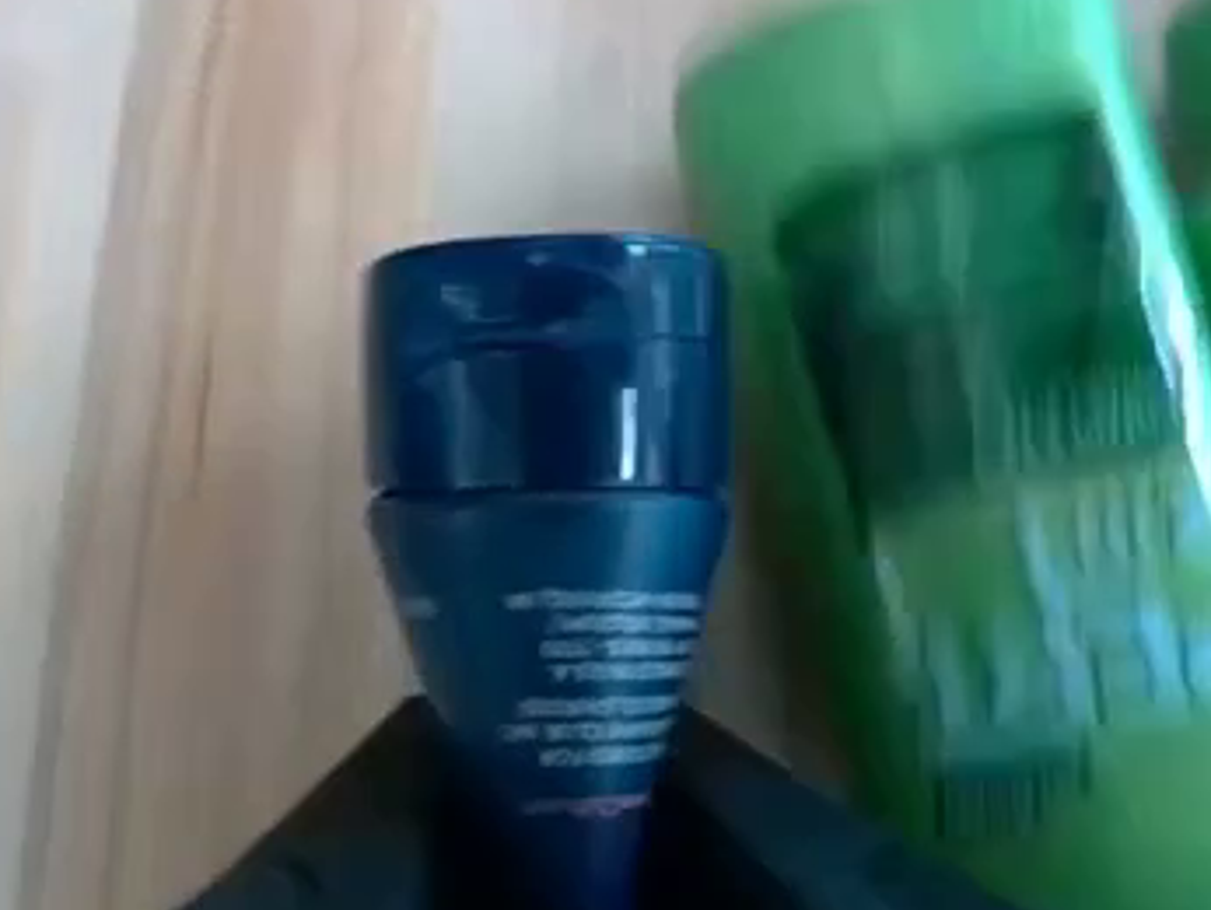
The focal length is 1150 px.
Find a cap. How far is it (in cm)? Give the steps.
Position in the image: (544, 341)
Edge pixels: (365, 365), (722, 361)
Apparent span = √((722 − 365)² + (365 − 361)²) = 357 px
True span ≈ 2.6 cm
Distance = focal length × true span / apparent span = 1150 × 2.6 / 357 = 8.4 cm
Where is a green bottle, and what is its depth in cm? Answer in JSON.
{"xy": [1051, 624], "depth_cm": 7.9}
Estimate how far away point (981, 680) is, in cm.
8.0
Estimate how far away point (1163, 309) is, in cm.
8.0
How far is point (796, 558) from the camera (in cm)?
9.7
